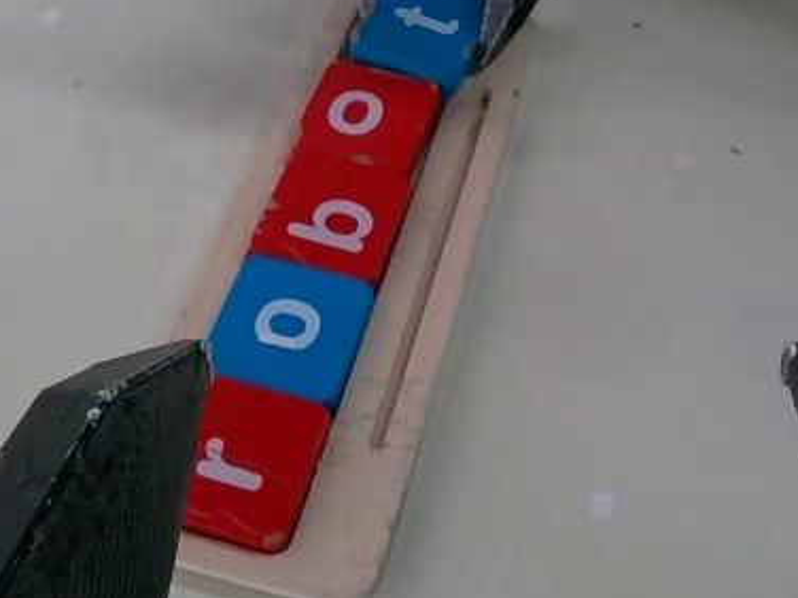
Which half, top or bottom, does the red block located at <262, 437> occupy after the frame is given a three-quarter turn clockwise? bottom
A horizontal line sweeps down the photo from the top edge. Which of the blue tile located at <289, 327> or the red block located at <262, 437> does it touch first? the blue tile
